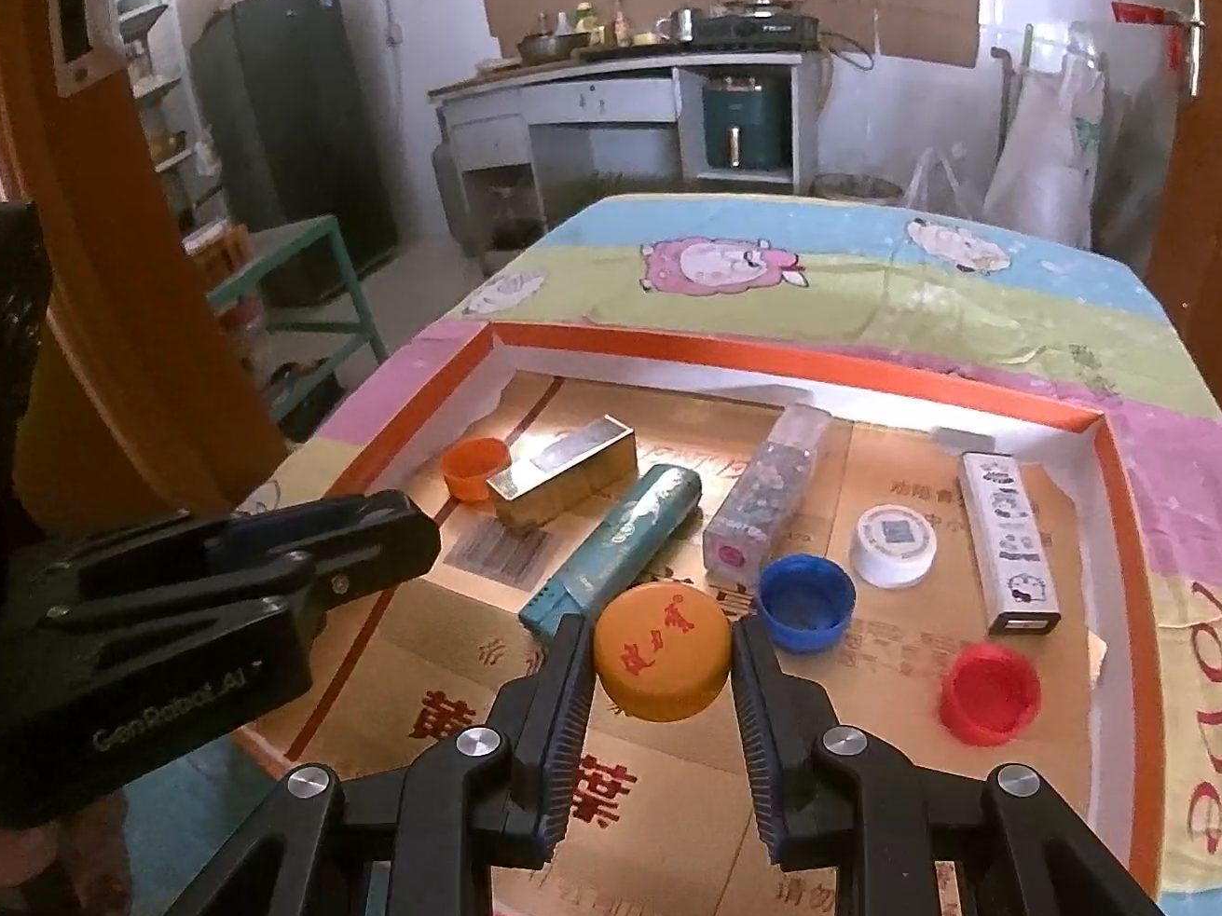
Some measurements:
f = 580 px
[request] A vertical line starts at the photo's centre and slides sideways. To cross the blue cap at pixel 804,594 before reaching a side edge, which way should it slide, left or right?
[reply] Right
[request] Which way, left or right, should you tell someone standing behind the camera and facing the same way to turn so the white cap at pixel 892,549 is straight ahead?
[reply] Right
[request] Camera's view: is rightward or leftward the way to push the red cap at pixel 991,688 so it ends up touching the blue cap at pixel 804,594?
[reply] Leftward
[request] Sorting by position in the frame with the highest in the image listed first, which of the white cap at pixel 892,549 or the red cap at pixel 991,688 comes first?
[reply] The white cap
